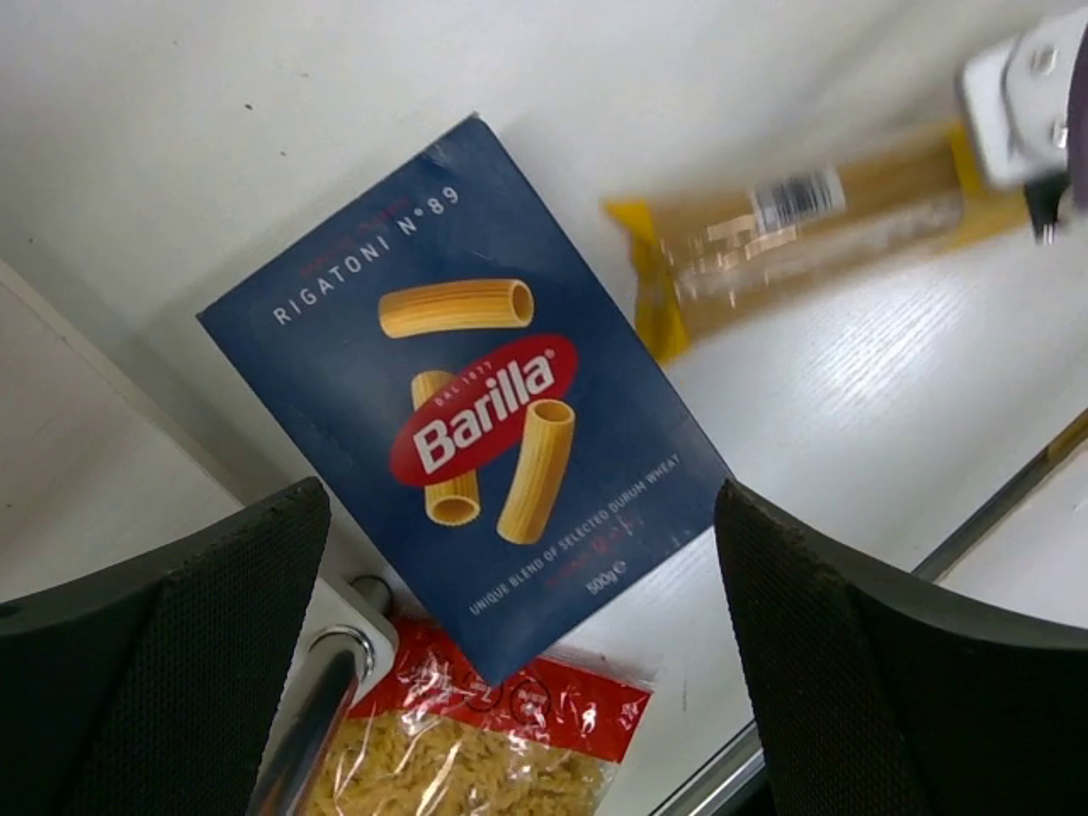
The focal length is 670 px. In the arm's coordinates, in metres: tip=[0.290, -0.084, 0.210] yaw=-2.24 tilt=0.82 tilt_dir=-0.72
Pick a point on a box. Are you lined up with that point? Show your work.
Box: at (432, 344)
Where the gripper would land if it went straight down: (514, 436)
Offset right in the picture: about -0.033 m
Offset up in the picture: about 0.037 m
Picture right, in the arm's axes = (cos(yaw), sin(yaw)) = (cos(-2.24), sin(-2.24)) = (-0.620, -0.784)
Picture up, in the arm's axes = (-sin(yaw), cos(yaw)) = (0.784, -0.620)
Move = offset right * picture right + offset up * picture up = -0.033 * (-0.620, -0.784) + 0.037 * (0.784, -0.620) = (0.049, 0.003) m
Goal = tip + move = (0.290, -0.084) + (0.049, 0.003) = (0.339, -0.081) m
Length of the move = sqrt(0.049^2 + 0.003^2) = 0.049 m
Lined up (within 0.02 m)? 0.049 >= 0.02, so no
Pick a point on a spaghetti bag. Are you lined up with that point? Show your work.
Spaghetti bag: at (436, 743)
Where the gripper would land if it went straight down: (514, 436)
Offset right in the picture: about -0.038 m
Offset up in the picture: about -0.158 m
Picture right, in the arm's axes = (cos(yaw), sin(yaw)) = (cos(-2.24), sin(-2.24)) = (-0.620, -0.784)
Picture up, in the arm's axes = (-sin(yaw), cos(yaw)) = (0.784, -0.620)
Move = offset right * picture right + offset up * picture up = -0.038 * (-0.620, -0.784) + (-0.158) * (0.784, -0.620) = (-0.100, 0.128) m
Goal = tip + move = (0.290, -0.084) + (-0.100, 0.128) = (0.190, 0.044) m
Length of the move = sqrt((-0.100)^2 + 0.128^2) = 0.162 m
Lined up (within 0.02 m)? 0.162 >= 0.02, so no
